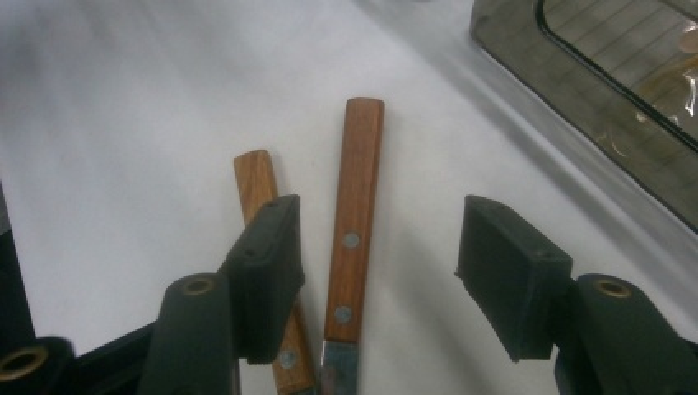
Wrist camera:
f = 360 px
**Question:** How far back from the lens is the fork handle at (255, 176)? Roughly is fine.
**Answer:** 154mm

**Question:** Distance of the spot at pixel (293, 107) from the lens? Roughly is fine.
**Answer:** 175mm

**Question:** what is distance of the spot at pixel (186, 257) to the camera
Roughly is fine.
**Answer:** 157mm

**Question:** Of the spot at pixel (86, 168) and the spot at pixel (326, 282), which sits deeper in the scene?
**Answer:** the spot at pixel (86, 168)

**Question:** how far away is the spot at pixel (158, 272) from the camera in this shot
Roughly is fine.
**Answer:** 157mm

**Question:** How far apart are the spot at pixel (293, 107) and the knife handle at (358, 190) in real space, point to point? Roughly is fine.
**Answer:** 61mm

